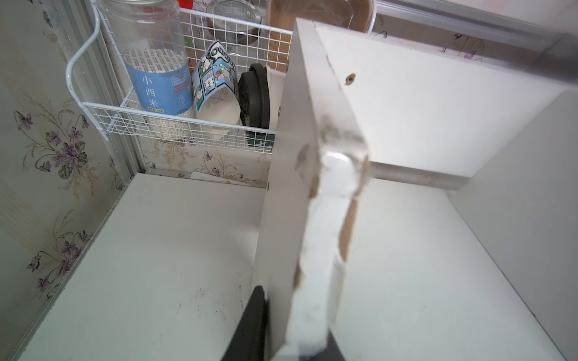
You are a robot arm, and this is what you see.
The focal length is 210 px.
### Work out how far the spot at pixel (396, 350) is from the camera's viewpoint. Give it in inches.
4.8 in, roughly.

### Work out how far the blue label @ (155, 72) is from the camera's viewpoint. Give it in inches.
7.9 in, roughly.

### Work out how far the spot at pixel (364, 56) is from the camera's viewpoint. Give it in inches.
4.9 in, roughly.

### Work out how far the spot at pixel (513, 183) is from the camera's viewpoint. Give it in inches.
6.5 in, roughly.

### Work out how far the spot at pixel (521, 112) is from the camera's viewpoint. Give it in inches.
6.1 in, roughly.

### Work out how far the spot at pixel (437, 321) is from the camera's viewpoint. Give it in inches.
5.2 in, roughly.

